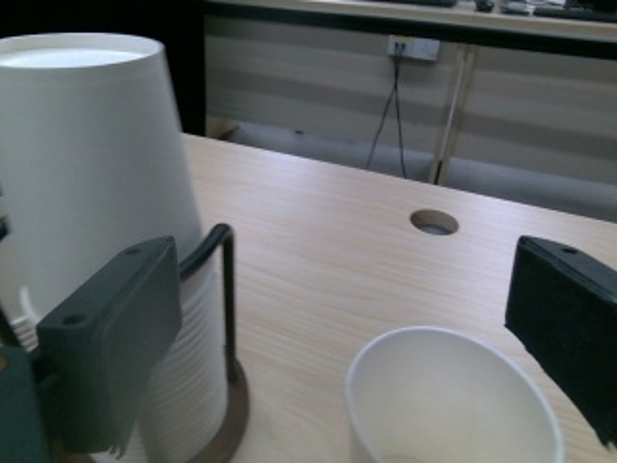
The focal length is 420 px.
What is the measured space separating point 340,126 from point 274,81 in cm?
32.7

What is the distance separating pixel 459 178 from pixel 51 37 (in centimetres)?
176.9

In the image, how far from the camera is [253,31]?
165.0cm

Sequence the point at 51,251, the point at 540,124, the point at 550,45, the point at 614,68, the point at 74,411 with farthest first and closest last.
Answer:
the point at 540,124
the point at 614,68
the point at 550,45
the point at 51,251
the point at 74,411

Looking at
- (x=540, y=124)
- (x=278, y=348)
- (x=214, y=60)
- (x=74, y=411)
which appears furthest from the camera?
(x=214, y=60)

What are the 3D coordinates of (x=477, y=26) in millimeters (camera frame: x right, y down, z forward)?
(430, -524, 1062)

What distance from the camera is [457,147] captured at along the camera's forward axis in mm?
1617

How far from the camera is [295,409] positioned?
0.808ft

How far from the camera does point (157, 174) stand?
0.449 feet

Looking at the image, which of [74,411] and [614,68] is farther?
[614,68]

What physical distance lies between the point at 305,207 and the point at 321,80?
134.3cm

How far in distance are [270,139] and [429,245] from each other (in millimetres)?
1575

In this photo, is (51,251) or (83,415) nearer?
(83,415)

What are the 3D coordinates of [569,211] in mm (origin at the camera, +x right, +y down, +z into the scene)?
(1011, -79, 1611)

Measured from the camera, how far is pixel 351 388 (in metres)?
0.16

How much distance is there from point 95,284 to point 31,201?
0.07 metres

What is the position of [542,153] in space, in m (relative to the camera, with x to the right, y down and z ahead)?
(0.852, -0.284, 1.516)

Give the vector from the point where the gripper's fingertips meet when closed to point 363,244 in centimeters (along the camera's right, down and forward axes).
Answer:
(4.2, 0.3, 27.7)

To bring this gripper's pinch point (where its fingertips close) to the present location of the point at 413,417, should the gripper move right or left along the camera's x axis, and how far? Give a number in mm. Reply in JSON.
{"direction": "right", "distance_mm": 43}

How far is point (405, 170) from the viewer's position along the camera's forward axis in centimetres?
175.9

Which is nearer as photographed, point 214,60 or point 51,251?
point 51,251

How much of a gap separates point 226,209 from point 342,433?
0.26 m

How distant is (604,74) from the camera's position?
4.354 ft

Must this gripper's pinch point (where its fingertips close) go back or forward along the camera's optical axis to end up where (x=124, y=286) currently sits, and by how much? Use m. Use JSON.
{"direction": "back", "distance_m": 0.039}

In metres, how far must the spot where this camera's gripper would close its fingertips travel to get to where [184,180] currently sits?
0.07

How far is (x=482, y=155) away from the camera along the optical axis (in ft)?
5.24

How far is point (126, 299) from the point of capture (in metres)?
0.07
